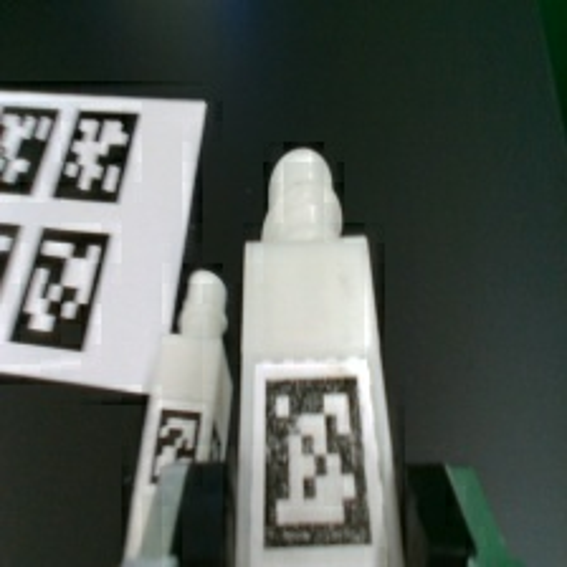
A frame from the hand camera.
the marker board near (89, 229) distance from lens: 10.4 inches.
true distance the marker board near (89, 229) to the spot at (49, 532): 4.3 inches.
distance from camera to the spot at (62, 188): 10.9 inches.
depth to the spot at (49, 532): 8.0 inches.
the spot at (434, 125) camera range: 11.2 inches.
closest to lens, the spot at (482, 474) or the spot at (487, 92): The spot at (482, 474).
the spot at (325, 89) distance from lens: 11.8 inches.
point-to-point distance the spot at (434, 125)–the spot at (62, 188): 10.3 inches.
